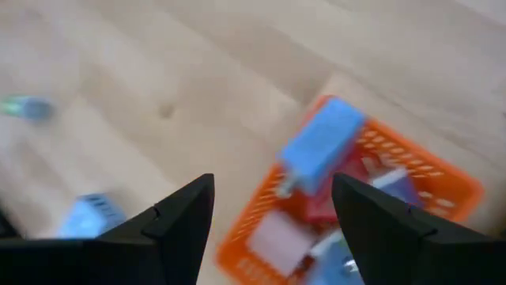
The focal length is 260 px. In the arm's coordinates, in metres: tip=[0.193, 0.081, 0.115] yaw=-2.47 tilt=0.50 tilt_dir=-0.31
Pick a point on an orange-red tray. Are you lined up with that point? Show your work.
Orange-red tray: pixel (428, 171)
Going straight down, the gripper lands at: (294, 175)
Offset right in the picture ≈ 0.087 m
Offset up in the picture ≈ 0.001 m
Picture right, in the arm's axes = (cos(yaw), sin(yaw)) = (cos(-2.47), sin(-2.47)) = (-0.783, -0.622)
Picture up, in the arm's axes = (-sin(yaw), cos(yaw)) = (0.622, -0.783)
Move = offset right · picture right + offset up · picture up = 0.087 · (-0.783, -0.622) + 0.001 · (0.622, -0.783) = (-0.067, -0.055) m
New position = tip + move = (0.193, 0.081) + (-0.067, -0.055) = (0.126, 0.026) m
Distance to move = √((-0.067)² + (-0.055)²) = 0.087 m
Lined up (within 0.02 m)? 0.087 ≥ 0.02, so no
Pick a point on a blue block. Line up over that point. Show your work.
Blue block: pixel (322, 142)
Going straight down, the gripper lands at: (294, 175)
Offset right in the picture ≈ 0.017 m
Offset up in the picture ≈ 0.020 m
Picture right, in the arm's axes = (cos(yaw), sin(yaw)) = (cos(-2.47), sin(-2.47)) = (-0.783, -0.622)
Picture up, in the arm's axes = (-sin(yaw), cos(yaw)) = (0.622, -0.783)
Move = offset right · picture right + offset up · picture up = 0.017 · (-0.783, -0.622) + 0.020 · (0.622, -0.783) = (-0.001, -0.026) m
New position = tip + move = (0.193, 0.081) + (-0.001, -0.026) = (0.192, 0.055) m
Distance to move = √((-0.001)² + (-0.026)²) = 0.026 m
Lined up already (within 0.02 m)? 0.026 ≥ 0.02, so no
